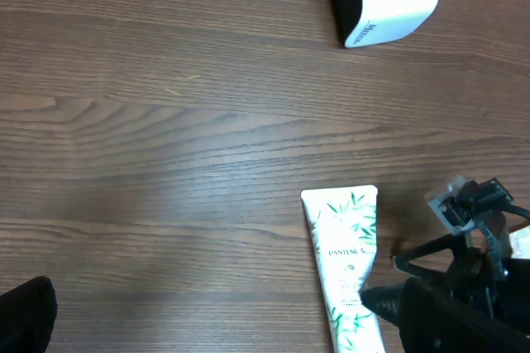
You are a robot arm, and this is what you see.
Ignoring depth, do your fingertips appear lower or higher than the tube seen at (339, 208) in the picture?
lower
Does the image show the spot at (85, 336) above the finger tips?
no
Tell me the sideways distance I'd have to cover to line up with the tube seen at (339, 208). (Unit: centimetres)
13.0 centimetres right
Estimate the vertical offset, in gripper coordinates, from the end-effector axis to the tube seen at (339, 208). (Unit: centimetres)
11.4 centimetres down
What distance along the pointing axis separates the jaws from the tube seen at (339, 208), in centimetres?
24.0 centimetres
